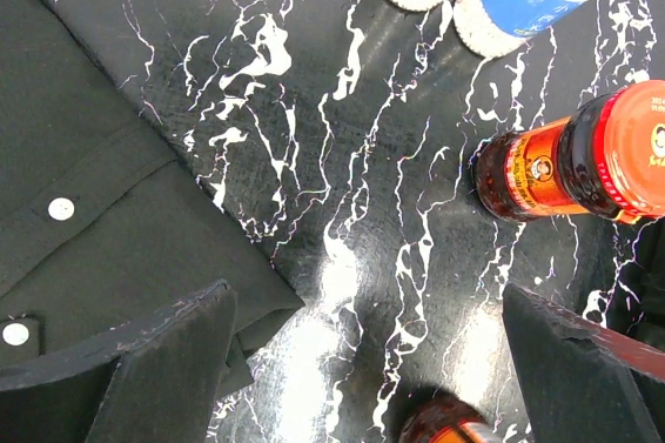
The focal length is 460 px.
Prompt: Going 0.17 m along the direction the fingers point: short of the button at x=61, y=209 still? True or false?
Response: False.

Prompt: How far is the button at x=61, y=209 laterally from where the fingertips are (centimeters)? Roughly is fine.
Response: It comes to 16 cm to the left.

